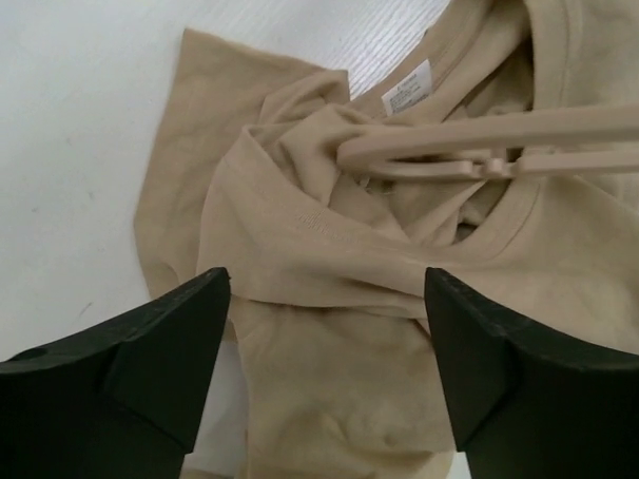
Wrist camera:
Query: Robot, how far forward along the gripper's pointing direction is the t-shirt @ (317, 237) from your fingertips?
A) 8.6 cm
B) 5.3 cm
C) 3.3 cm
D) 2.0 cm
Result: C
